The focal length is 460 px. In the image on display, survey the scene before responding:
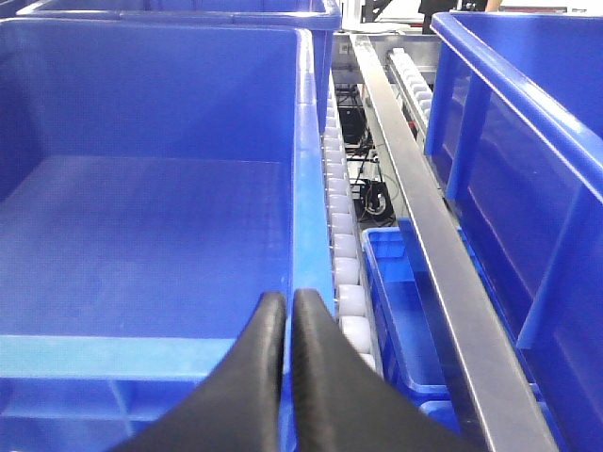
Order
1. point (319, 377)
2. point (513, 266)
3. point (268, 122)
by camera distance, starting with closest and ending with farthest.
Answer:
1. point (319, 377)
2. point (513, 266)
3. point (268, 122)

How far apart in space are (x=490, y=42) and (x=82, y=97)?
0.449 meters

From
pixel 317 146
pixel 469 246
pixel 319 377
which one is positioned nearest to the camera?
pixel 319 377

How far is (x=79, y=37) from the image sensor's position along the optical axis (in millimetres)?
481

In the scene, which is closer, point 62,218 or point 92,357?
point 92,357

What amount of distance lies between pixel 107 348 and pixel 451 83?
445 mm

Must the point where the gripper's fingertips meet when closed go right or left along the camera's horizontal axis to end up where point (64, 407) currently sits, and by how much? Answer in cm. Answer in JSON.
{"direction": "left", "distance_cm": 7.7}

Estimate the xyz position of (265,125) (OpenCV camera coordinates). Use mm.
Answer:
(-29, -92, 536)

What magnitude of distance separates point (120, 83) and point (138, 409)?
427mm

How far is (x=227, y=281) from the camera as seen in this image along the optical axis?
0.397 meters

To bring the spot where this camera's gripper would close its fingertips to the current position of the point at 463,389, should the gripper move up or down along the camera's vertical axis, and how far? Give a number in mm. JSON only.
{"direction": "down", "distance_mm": 89}

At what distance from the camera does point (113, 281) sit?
393mm

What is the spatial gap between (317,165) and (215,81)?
0.291 m

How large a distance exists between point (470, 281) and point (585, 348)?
104mm

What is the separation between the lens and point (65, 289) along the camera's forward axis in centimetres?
38.3

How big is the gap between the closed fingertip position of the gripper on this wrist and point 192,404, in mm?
54

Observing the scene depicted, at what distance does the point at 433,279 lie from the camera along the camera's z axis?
0.374m

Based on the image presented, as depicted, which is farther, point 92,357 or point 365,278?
point 365,278

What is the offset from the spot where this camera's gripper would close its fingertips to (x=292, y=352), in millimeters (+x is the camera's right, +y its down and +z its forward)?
(0, 5, -10)

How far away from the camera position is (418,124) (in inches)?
28.23

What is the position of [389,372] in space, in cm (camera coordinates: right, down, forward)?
(16.9, 28.6, 79.9)

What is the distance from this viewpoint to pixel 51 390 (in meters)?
0.153

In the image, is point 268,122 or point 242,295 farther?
point 268,122

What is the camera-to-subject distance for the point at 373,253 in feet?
3.321

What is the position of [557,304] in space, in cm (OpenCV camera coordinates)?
(16.9, 6.3, 29.8)

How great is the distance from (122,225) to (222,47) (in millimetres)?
209

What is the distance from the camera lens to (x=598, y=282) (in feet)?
0.851
